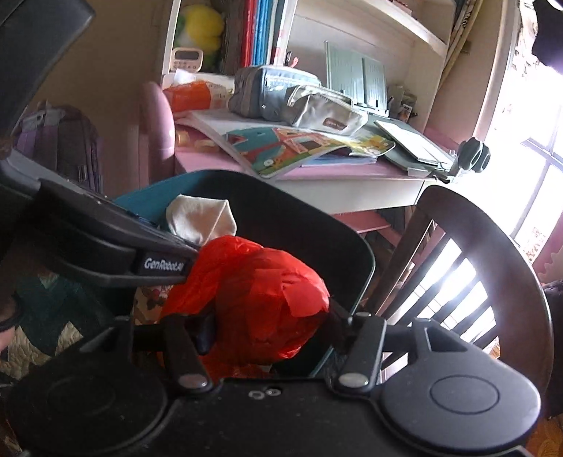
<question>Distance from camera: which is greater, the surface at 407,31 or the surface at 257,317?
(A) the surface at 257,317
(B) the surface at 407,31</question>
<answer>B</answer>
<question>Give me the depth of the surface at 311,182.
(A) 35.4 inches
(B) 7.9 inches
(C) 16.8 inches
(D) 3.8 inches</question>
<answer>C</answer>
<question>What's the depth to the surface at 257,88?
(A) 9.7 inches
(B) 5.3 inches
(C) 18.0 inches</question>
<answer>C</answer>
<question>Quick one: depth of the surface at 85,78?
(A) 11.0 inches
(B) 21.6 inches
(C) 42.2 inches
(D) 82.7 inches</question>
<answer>B</answer>
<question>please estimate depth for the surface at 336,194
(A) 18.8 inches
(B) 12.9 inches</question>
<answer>A</answer>
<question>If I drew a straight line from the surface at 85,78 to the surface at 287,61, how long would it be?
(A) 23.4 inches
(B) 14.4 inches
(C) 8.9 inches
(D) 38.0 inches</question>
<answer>A</answer>
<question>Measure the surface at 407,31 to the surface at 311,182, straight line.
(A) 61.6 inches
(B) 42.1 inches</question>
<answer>B</answer>
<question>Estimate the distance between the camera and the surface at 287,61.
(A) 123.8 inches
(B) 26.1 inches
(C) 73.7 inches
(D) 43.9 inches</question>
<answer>B</answer>
